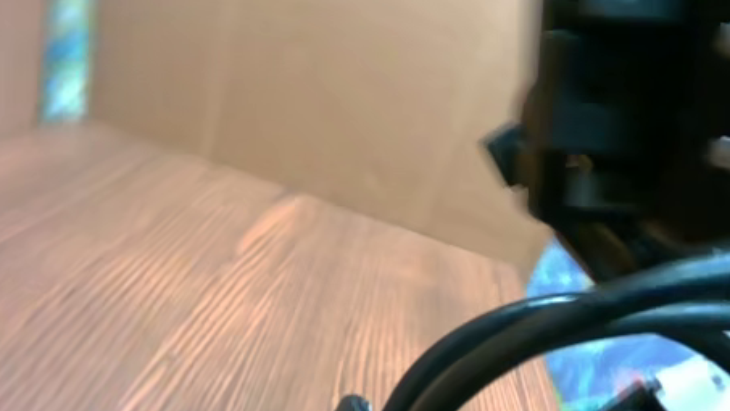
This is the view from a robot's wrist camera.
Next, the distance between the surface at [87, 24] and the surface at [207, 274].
49.2 cm.
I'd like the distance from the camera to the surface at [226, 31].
82.0 cm.
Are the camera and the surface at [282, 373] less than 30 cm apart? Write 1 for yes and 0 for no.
0
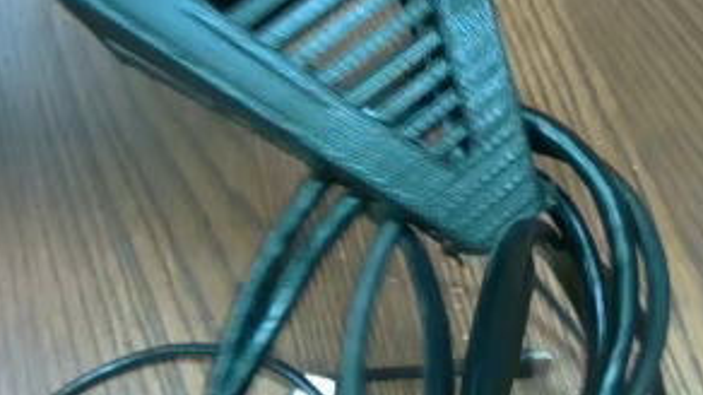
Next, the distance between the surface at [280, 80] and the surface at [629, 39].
28.8 cm.
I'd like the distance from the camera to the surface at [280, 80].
11.7 cm.
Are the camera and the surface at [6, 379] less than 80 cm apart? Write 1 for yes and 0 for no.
1
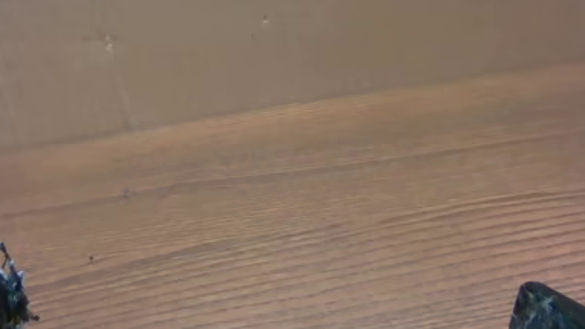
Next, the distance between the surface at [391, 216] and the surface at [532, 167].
13.7 cm.
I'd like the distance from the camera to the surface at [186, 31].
57.7 cm.
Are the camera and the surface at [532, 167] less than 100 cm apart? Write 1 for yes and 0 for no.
1
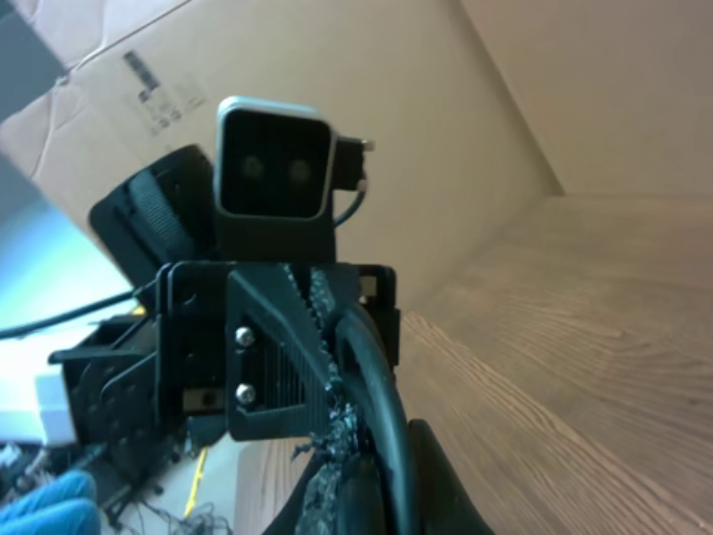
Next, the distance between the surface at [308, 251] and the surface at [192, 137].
67.6 cm.
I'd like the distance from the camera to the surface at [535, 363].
57.3 cm.
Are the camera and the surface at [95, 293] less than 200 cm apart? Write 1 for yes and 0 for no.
0
